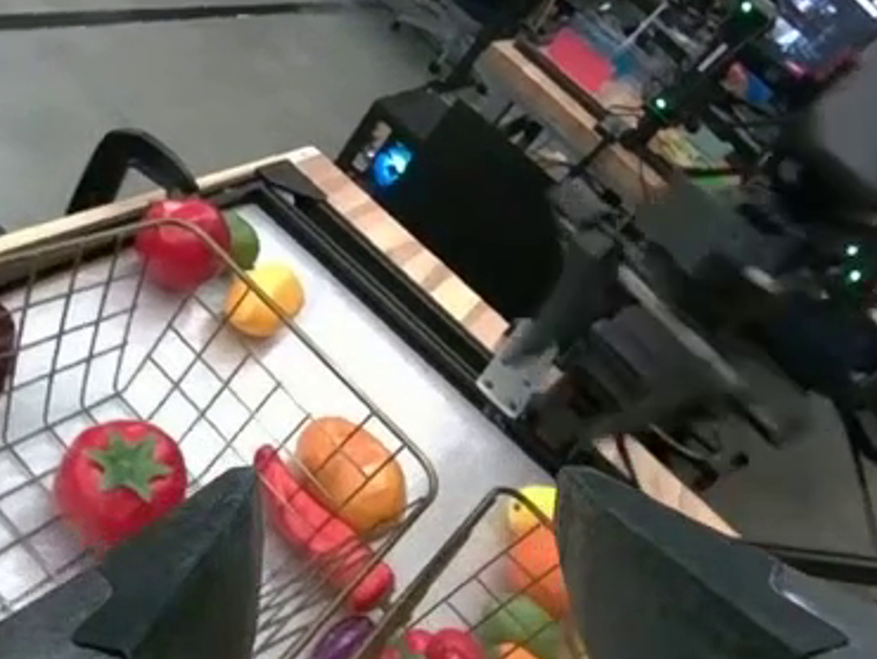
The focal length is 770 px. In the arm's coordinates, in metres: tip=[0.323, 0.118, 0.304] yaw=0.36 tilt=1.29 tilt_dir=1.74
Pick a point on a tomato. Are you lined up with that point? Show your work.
Tomato: at (119, 470)
Going straight down, the gripper lands: below the image
Offset right in the image: about 0.009 m
Offset up in the image: about 0.202 m
Image right, in the arm's axes = (cos(yaw), sin(yaw)) = (cos(0.36), sin(0.36)) = (0.936, 0.352)
Image up, in the arm's axes = (-sin(yaw), cos(yaw)) = (-0.352, 0.936)
Move = offset right * image right + offset up * image up = 0.009 * (0.936, 0.352) + 0.202 * (-0.352, 0.936) = (-0.063, 0.192) m
New position = tip + move = (0.323, 0.118) + (-0.063, 0.192) = (0.260, 0.310) m
Distance to move = sqrt((-0.063)^2 + 0.192^2) = 0.202 m
Lined up (within 0.02 m)? 0.202 >= 0.02, so no
